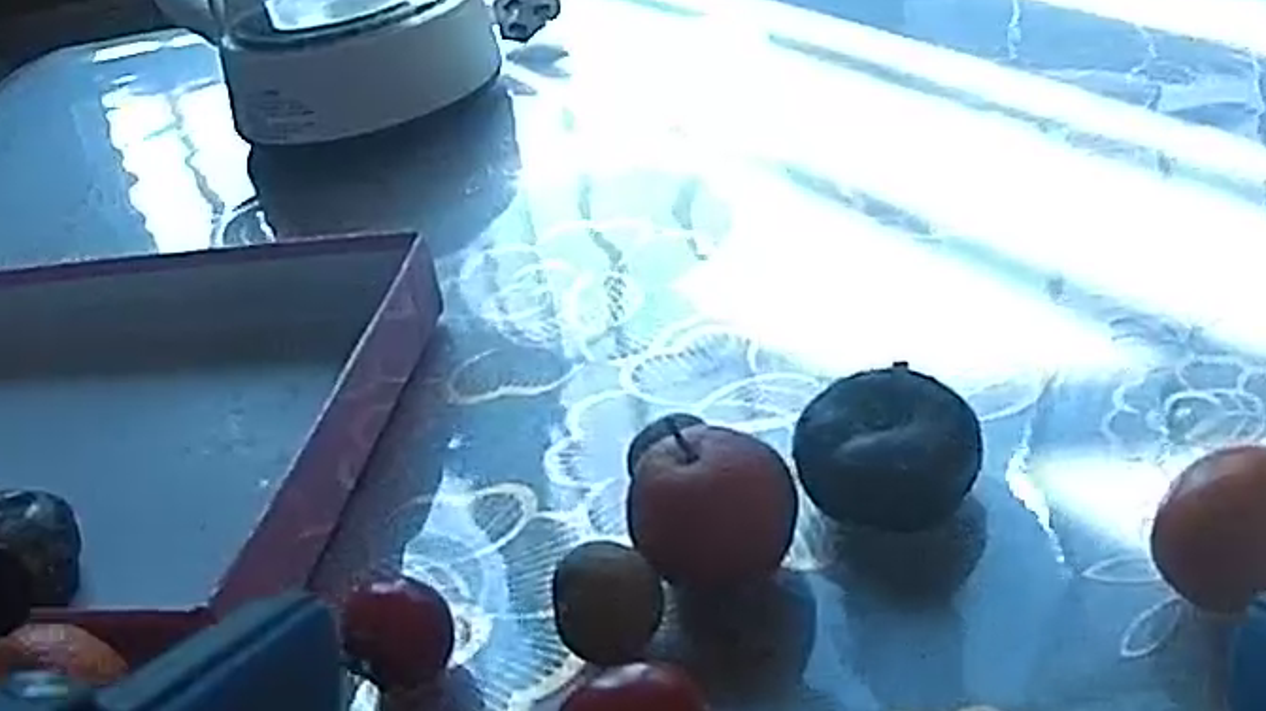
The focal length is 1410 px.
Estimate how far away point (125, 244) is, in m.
0.560
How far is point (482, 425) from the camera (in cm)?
40.4
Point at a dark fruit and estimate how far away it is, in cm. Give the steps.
Pixel: (880, 446)
Opposite edges: (806, 409), (969, 491)
Size in pixels = √((969 - 806)² + (491 - 409)²) = 182 px
Physical size ≈ 4.5 cm
Depth = focal length × physical size / size in pixels = 1410 × 4.5 / 182 = 34.9 cm
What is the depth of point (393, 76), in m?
0.596
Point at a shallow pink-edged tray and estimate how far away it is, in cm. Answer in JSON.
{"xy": [210, 404], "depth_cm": 42.6}
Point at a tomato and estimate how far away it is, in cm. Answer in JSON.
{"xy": [399, 632], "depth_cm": 29.5}
